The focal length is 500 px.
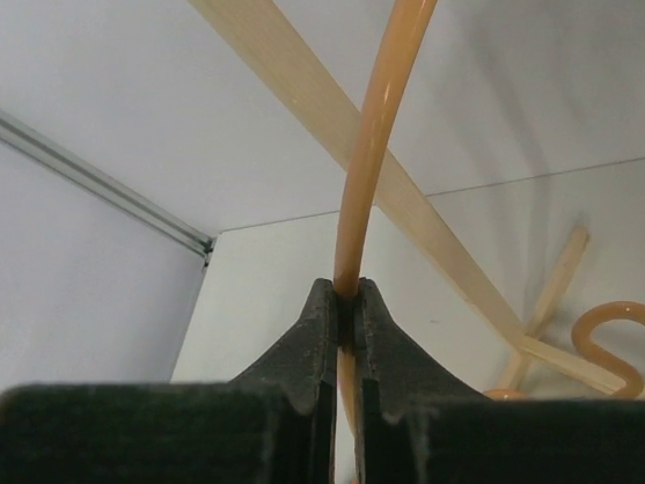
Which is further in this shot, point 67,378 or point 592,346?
point 67,378

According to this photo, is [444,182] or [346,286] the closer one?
[346,286]

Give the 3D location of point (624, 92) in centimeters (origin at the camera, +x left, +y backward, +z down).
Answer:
(-28.0, -43.9, -13.9)

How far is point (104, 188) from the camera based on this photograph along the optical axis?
2.675ft

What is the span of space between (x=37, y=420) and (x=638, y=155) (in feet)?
1.972

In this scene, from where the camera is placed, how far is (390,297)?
627 mm

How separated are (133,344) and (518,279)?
62.9 cm

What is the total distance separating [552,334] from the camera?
486 mm

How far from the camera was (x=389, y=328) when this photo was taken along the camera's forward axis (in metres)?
0.103

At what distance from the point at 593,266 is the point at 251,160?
1.437 ft

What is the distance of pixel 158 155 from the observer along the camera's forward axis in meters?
0.720

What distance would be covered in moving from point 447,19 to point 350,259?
0.364 m

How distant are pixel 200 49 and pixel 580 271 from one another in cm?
45.0

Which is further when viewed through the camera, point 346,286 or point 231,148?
point 231,148

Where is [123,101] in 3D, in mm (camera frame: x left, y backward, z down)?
(243, -622, -173)

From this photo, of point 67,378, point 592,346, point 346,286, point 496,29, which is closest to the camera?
point 346,286

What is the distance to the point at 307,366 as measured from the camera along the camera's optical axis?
3.32 inches

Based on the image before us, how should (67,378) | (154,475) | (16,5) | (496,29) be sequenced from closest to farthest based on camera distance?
(154,475) < (496,29) < (16,5) < (67,378)

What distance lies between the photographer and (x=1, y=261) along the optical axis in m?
0.713

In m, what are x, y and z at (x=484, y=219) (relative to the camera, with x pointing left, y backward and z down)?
(-0.198, -0.596, -0.027)

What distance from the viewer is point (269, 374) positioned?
82 millimetres

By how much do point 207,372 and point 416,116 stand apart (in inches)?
19.39

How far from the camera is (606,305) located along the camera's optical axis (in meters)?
0.464
